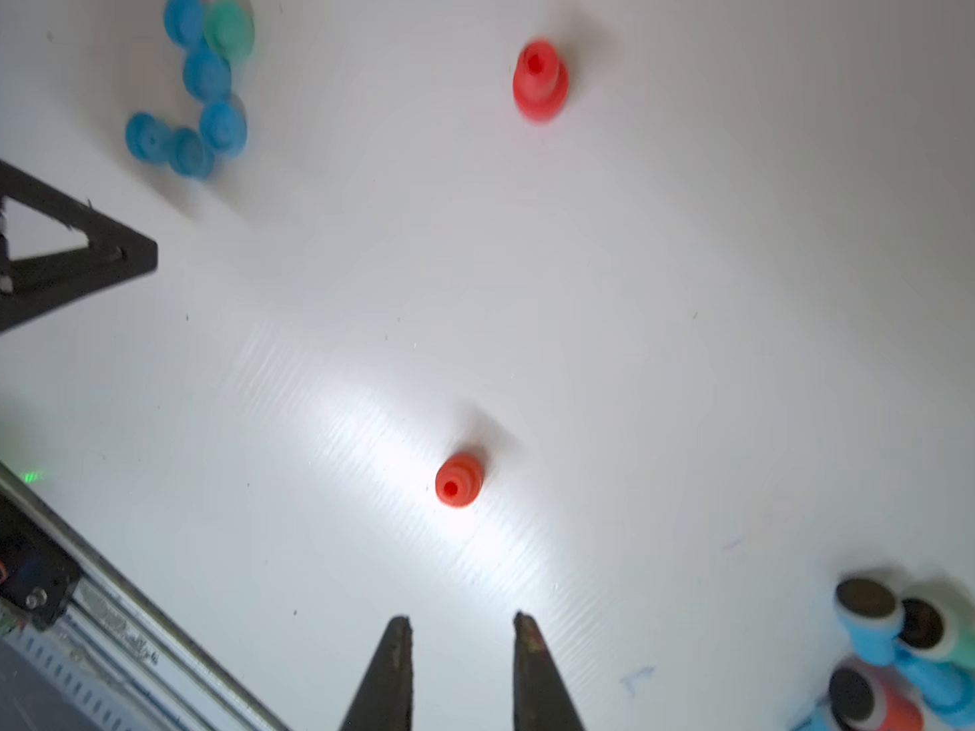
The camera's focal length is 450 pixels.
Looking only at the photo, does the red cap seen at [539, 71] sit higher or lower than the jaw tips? higher
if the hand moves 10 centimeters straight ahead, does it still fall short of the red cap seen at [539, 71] yes
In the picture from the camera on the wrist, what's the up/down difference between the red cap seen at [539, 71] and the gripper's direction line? 11.7 centimeters up
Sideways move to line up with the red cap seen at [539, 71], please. 3.1 centimeters to the right
